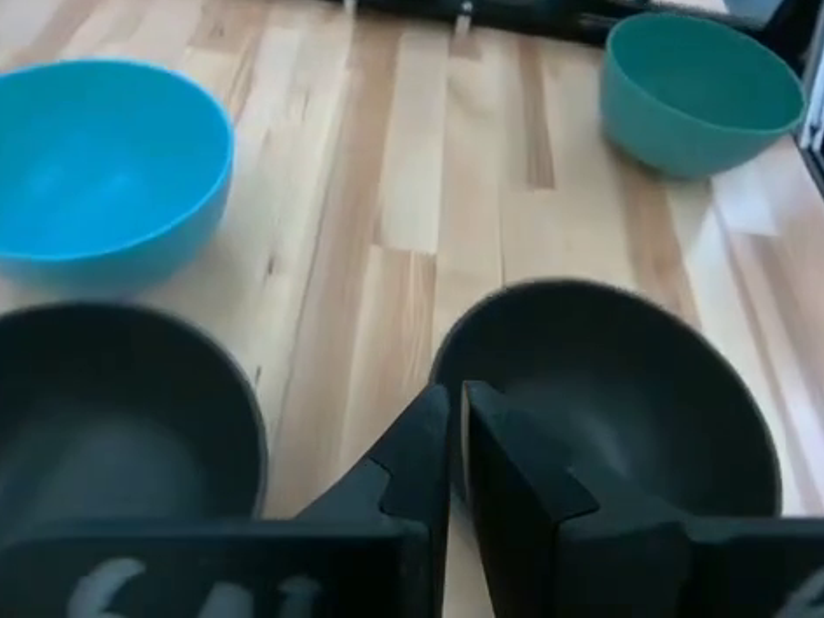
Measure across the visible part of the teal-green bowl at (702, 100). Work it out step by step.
Real span ≈ 14.1 cm
Edge pixels: (601, 85), (800, 113)
Apparent span = √((800 − 601)² + (113 − 85)²) = 201 px
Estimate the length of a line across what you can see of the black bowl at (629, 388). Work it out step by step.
Real span ≈ 14.2 cm
Edge pixels: (465, 314), (775, 455)
Apparent span = √((775 − 465)² + (455 − 314)²) = 341 px
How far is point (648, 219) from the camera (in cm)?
42.0
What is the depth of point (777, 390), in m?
0.346
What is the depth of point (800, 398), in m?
0.344
